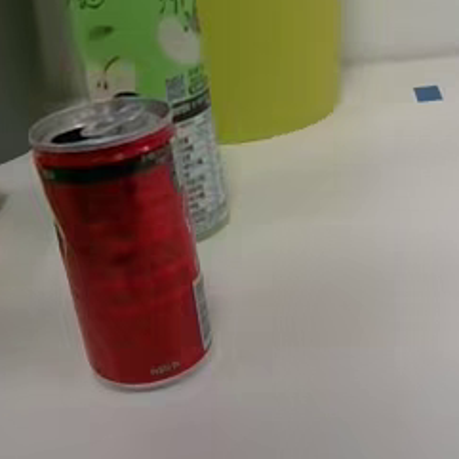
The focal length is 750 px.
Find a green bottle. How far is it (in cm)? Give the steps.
Location: (138, 29)
Endpoints: (74, 47), (199, 21)
Size in the image = √((199 - 74)² + (47 - 21)²) = 128 px
True size ≈ 6.2 cm
Distance from the camera = focal length × true size / size in the image = 750 × 6.2 / 128 = 36.3 cm
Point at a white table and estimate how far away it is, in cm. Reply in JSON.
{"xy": [412, 379], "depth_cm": 28.5}
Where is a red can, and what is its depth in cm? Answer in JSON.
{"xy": [126, 246], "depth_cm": 26.6}
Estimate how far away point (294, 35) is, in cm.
51.5
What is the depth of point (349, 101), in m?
0.60
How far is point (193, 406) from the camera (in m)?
0.29
